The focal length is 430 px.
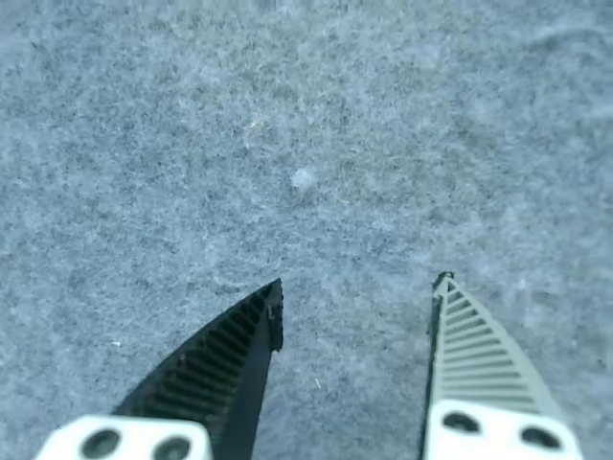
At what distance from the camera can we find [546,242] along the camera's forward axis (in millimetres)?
130

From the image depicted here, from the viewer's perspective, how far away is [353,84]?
134mm

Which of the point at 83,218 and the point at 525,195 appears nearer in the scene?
the point at 525,195

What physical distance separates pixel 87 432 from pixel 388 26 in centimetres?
12.8

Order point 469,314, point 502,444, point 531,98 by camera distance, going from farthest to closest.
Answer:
point 531,98 → point 469,314 → point 502,444

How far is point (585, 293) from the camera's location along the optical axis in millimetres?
129

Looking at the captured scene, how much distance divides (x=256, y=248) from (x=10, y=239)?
9.1 centimetres

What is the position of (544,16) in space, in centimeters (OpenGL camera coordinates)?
(6.9, 6.2, -12.5)

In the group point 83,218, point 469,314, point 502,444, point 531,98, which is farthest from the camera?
point 83,218

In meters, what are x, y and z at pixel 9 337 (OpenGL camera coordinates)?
(-0.110, -0.039, -0.160)

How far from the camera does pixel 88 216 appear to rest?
15.1cm

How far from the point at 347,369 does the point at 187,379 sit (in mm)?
67

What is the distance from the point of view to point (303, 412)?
0.476 ft

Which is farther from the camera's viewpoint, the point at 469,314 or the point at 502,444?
the point at 469,314

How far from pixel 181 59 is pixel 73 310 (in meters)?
0.095

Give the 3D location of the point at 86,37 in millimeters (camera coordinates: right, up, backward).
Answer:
(-74, 65, -146)

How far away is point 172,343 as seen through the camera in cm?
15.0

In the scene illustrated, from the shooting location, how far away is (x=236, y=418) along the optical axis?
88 mm

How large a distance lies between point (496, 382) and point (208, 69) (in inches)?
4.76

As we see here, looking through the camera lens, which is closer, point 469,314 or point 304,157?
point 469,314

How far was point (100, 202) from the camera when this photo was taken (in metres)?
0.150

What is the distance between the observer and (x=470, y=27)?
12.8 cm

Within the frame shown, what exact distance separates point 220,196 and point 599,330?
0.124m
